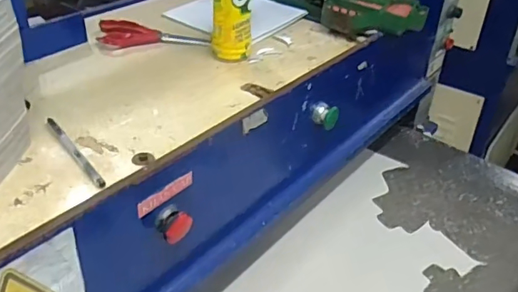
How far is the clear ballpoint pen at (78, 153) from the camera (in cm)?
54.4
